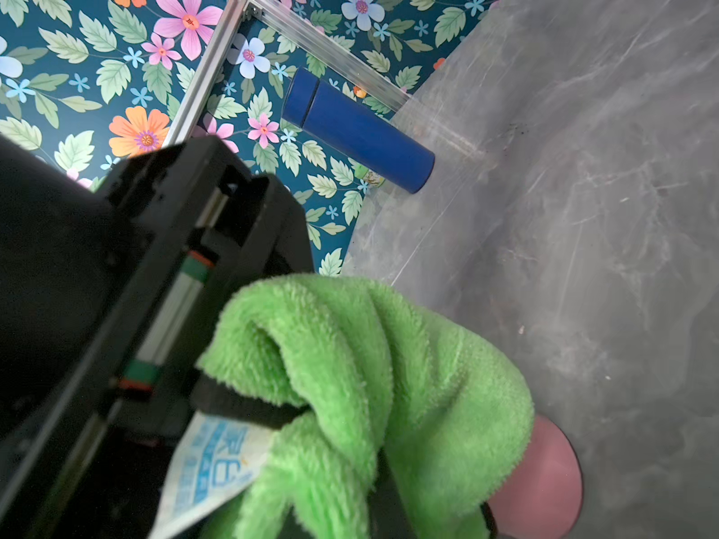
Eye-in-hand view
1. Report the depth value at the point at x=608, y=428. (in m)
0.160 m
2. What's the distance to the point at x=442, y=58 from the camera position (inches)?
24.9 in
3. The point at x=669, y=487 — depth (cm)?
13.4 cm
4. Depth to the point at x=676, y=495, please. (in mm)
132 mm
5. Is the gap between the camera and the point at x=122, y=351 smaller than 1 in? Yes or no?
no
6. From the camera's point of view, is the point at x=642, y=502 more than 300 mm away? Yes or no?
no
